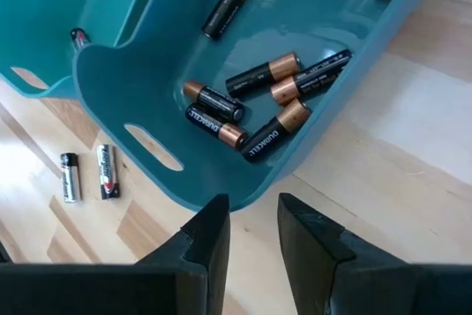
Question: Could you check if the darker teal bin @ column 131, row 77 is to the left or right of the dark duracell battery @ column 318, row 77 in this image?
Options: right | left
Answer: left

Question: Would the fingertips stop short of the darker teal bin @ column 131, row 77 with the gripper advancing 73 millimetres?
Options: No | Yes
Answer: Yes

